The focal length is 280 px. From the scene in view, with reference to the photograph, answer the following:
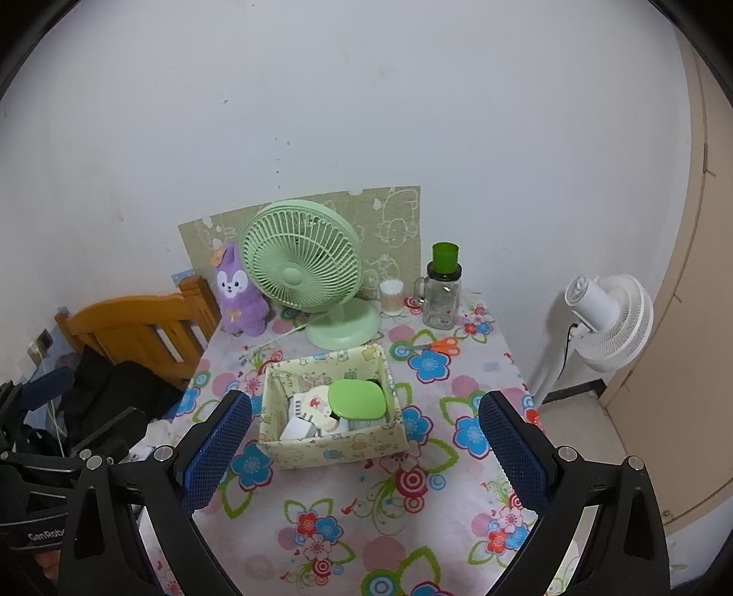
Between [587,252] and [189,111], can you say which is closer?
[189,111]

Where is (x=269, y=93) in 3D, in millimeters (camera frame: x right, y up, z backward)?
(-193, 447, -418)

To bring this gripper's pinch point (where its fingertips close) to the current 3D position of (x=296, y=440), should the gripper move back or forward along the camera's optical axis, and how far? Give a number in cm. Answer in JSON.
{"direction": "forward", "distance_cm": 20.6}

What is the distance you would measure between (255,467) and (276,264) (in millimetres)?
338

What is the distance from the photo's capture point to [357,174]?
54.6 centimetres

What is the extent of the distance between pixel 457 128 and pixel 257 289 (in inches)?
22.70

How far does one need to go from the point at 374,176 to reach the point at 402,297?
0.279m

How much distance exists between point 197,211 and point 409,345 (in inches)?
23.39

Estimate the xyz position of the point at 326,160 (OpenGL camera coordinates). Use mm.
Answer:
(-78, 320, -523)

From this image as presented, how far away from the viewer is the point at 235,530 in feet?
0.994

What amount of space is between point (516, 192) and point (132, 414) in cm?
74.7

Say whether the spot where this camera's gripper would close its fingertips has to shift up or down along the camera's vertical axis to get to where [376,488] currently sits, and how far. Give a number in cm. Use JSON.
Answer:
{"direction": "down", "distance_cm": 22.1}

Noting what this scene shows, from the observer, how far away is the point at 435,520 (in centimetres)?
30.8

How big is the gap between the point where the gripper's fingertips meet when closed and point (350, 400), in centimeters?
30.7

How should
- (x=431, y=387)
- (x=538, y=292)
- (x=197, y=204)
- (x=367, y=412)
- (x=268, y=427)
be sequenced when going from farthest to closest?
(x=538, y=292) > (x=197, y=204) > (x=431, y=387) > (x=367, y=412) > (x=268, y=427)

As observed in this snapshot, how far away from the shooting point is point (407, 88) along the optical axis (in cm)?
42.5

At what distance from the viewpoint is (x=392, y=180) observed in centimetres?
55.5

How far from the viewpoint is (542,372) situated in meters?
0.970

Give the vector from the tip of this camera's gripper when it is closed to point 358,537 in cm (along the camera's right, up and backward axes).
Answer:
(-0.9, -27.2, -17.1)

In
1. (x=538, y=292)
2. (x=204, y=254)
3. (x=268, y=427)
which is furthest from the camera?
(x=538, y=292)

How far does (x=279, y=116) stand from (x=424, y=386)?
2.003ft

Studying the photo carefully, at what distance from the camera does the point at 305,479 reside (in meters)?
0.379

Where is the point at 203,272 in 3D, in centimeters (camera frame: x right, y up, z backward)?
(-43.6, 11.4, -67.2)

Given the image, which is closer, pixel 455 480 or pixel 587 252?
pixel 455 480

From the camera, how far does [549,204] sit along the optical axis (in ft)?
1.866

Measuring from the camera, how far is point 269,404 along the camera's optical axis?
0.398 metres

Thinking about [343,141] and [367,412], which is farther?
[343,141]
